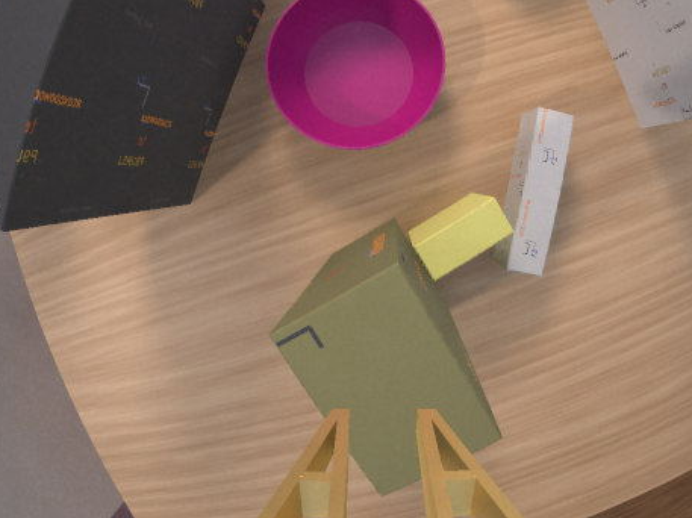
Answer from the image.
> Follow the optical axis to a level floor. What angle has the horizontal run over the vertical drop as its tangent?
11 deg
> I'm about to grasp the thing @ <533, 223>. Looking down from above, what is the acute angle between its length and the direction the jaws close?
79 deg
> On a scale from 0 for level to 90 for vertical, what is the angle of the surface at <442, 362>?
0 deg
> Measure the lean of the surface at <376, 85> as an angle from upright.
90 deg
